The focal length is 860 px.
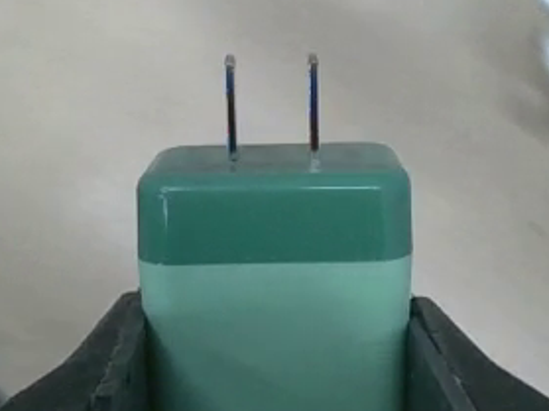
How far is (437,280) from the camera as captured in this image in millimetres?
274

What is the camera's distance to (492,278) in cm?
27.0

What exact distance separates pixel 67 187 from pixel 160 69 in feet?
0.177

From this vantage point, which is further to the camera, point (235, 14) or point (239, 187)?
point (235, 14)

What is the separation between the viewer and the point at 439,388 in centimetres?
10.6

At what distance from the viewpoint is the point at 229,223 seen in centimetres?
12.5

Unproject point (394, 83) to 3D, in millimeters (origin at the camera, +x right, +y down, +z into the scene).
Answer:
(38, -39, 272)

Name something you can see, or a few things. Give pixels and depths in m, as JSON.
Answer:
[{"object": "plug", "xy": [272, 295], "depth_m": 0.127}]

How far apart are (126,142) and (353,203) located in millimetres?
185

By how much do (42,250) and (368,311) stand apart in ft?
0.676

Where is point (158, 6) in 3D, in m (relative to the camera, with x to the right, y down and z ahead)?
(-0.039, -0.068, 0.289)

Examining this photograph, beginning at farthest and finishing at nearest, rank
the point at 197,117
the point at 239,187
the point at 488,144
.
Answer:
1. the point at 197,117
2. the point at 488,144
3. the point at 239,187

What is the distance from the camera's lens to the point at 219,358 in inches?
5.11

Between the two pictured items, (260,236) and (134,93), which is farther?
(134,93)

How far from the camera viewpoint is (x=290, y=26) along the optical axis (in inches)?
10.97

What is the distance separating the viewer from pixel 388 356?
0.129 metres

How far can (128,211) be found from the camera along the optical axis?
299 mm

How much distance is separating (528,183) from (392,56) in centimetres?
5.9
